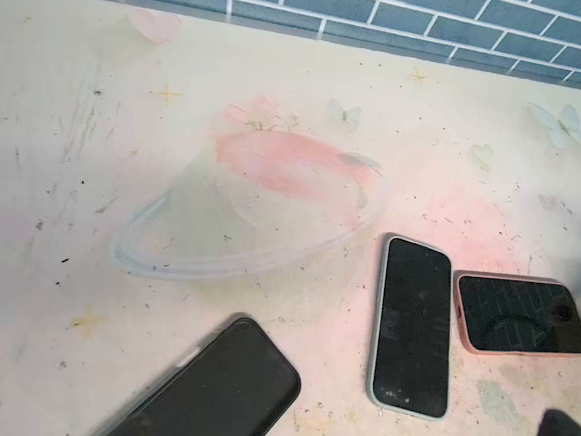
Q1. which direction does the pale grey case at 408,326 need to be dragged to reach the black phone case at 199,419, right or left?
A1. left

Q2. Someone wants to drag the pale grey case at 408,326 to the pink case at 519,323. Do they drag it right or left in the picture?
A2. right

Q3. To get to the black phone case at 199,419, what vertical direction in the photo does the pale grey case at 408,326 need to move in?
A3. down

